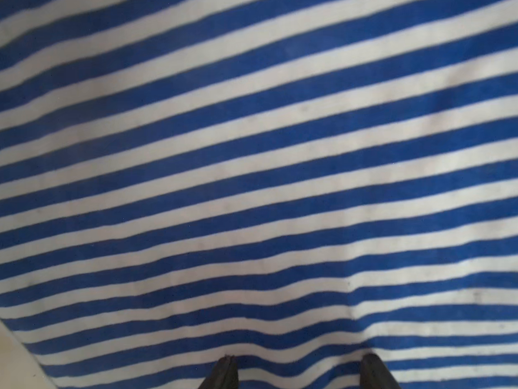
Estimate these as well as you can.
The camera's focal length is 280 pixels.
Prompt: For a student exercise: find the displacement, in the gripper frame, from the fingertips to the striped cloth at column 295, row 172. I need it in cm. Roughly is fine.
Response: 0 right / 6 up / 1 forward

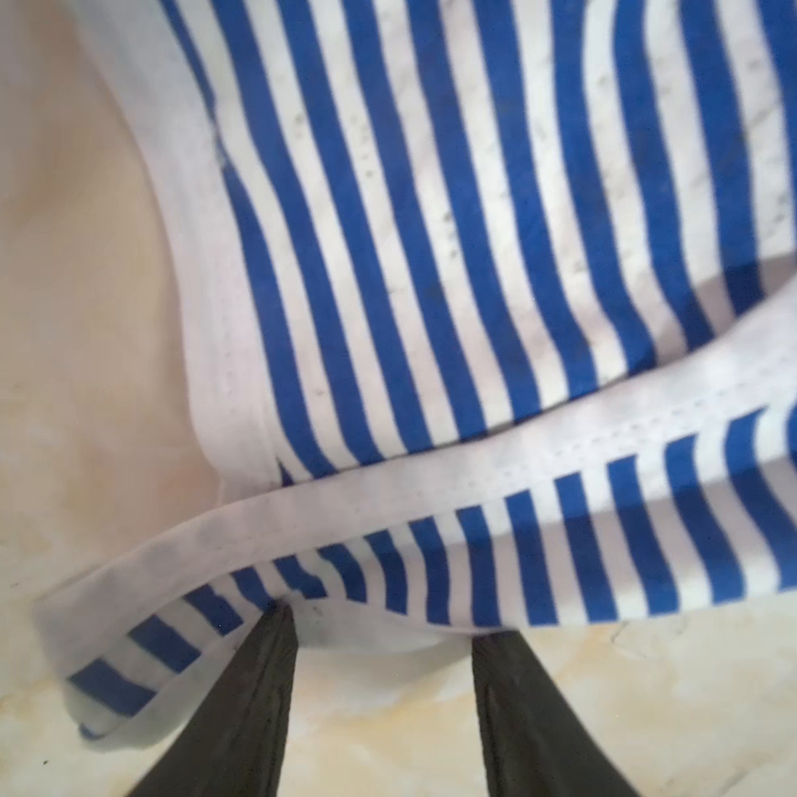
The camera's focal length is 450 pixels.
Prompt: For a student exercise: find the displacement, in the gripper frame, from the fingertips to the striped cloth at column 536, row 230. I need it in cm. Roughly is fine.
Response: 2 right / 8 up / 1 forward

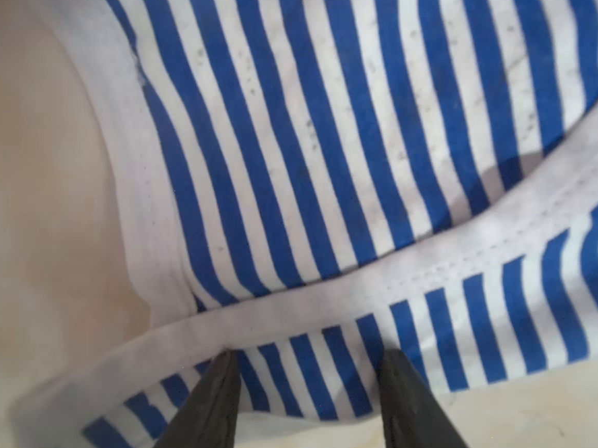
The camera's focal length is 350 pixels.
Prompt: For a student exercise: find the displacement, in the gripper frame, from the fingertips to the cloth at column 442, row 101. I need it in cm. Roughly is fine.
Response: 3 right / 7 up / 1 forward

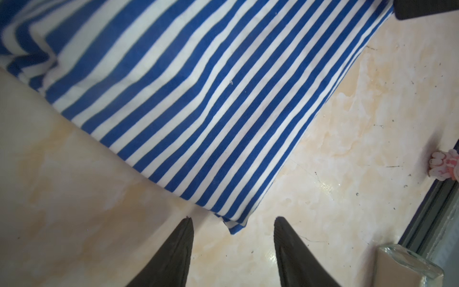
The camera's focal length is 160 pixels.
Prompt: For a student exercise: find the displacement, in the gripper frame, from the fingertips to the striped cloth at column 198, row 85. I need it in cm. Roughly is fine.
Response: 2 left / 7 up / 4 forward

